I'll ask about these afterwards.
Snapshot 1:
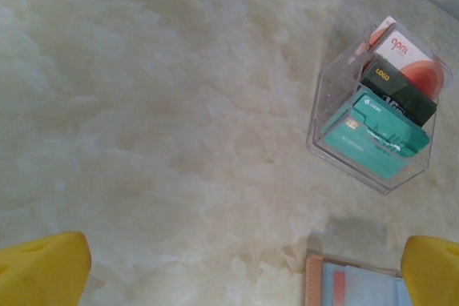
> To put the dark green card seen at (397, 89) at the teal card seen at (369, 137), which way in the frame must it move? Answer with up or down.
down
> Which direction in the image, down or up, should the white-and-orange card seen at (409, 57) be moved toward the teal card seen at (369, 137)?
down
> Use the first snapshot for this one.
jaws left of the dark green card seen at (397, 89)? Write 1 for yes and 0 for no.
1
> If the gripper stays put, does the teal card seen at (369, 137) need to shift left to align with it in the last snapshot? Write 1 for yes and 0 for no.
1
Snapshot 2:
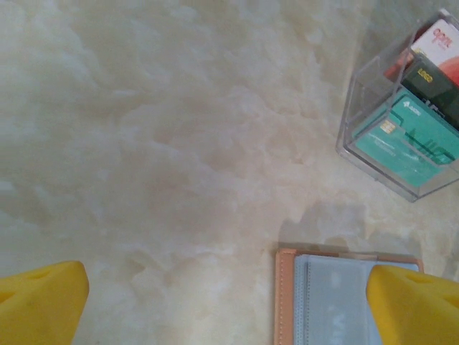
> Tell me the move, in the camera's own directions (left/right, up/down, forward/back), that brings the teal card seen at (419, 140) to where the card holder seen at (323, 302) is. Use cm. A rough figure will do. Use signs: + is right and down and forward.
[-10, 12, -5]
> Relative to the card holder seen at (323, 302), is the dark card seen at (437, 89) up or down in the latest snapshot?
up
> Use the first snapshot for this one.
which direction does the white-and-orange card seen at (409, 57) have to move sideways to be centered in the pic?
left
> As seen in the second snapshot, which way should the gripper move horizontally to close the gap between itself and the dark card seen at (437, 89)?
right
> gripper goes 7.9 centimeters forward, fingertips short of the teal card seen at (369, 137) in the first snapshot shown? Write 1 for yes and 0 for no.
1
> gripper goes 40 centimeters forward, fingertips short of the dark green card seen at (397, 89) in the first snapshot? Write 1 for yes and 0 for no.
0
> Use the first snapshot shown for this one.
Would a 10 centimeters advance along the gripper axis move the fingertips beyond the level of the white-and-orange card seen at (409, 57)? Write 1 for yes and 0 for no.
0
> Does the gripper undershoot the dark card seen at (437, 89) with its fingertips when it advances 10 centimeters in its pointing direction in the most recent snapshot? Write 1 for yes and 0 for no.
1
